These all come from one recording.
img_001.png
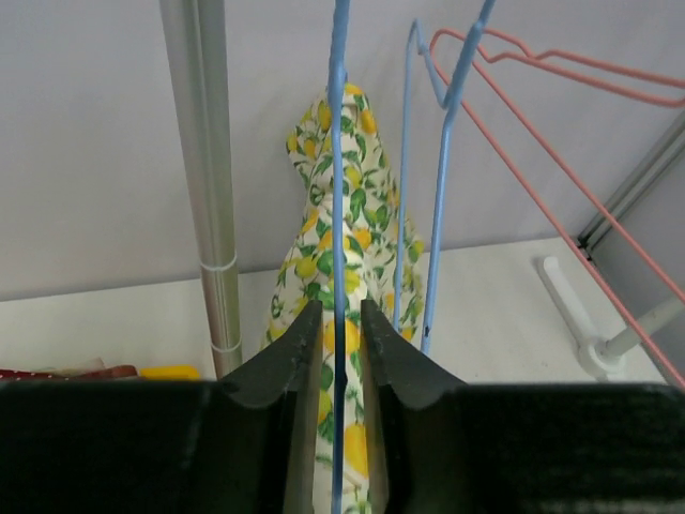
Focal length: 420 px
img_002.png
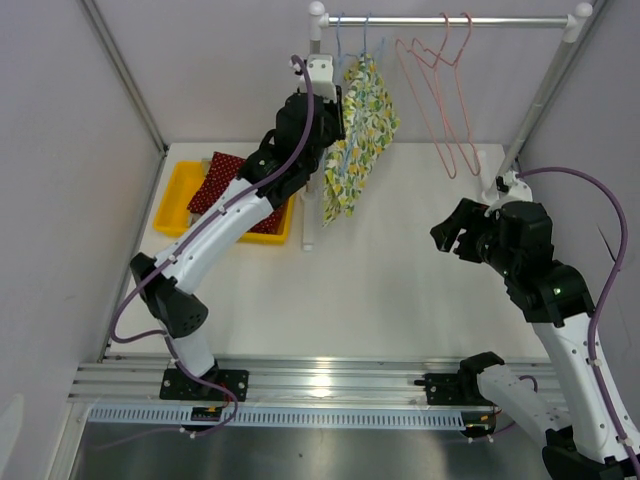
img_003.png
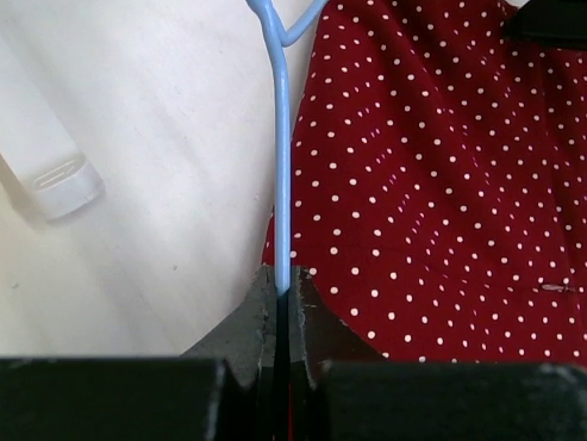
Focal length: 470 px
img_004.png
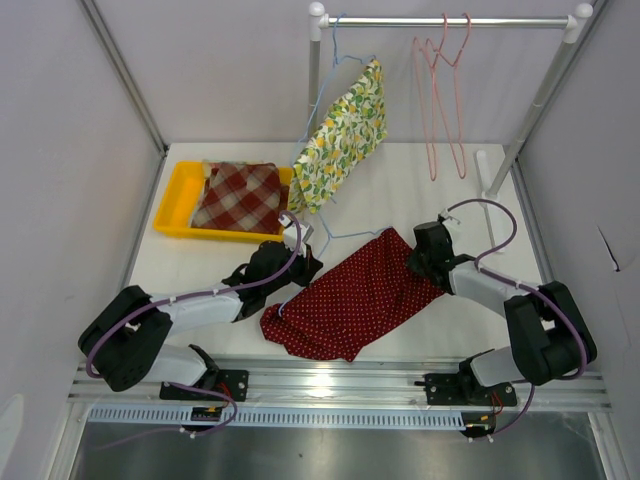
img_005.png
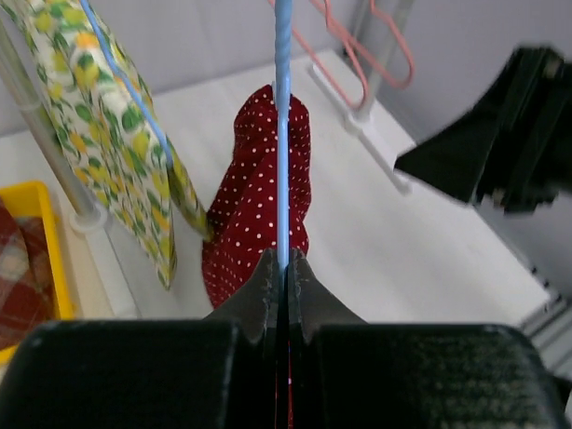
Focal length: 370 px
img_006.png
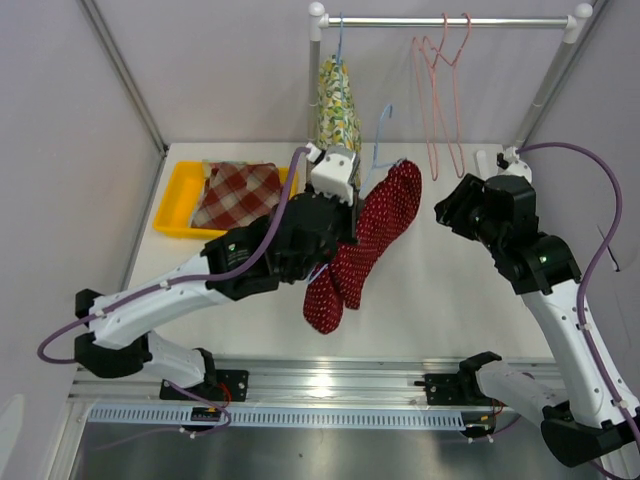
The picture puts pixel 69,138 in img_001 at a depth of 41.7 cm.
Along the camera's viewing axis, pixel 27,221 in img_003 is 20.6 cm out.
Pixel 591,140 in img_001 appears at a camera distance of 60.3 cm.
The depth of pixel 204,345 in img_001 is 57.2 cm.
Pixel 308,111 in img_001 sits 45.6 cm from the camera.
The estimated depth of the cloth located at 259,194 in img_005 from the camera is 27.7 cm.
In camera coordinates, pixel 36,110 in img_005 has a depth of 36.7 cm.
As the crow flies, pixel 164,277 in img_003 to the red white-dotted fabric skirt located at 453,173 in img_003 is 15.8 cm.
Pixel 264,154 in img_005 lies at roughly 31.4 cm from the camera.
